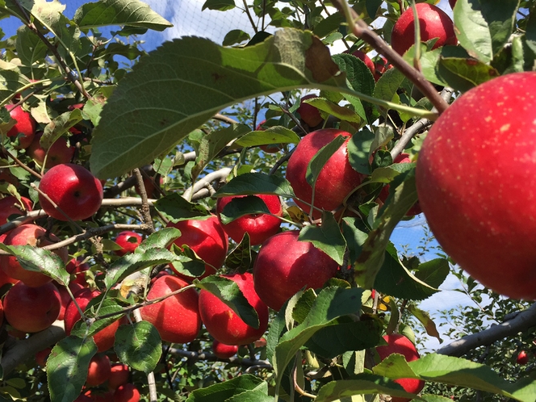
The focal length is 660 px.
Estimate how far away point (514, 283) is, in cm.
22.4
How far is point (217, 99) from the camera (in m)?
0.251
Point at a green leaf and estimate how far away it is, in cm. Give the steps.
Pixel: (204, 92)
Endpoints: (95, 128), (328, 51)
Apparent size = sqrt((328 - 95)^2 + (128 - 51)^2) = 245 px
Actual size: about 9.1 cm
Depth = focal length * actual size / apparent size = 660 * 9.1 / 245 = 24.5 cm
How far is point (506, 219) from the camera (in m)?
0.212
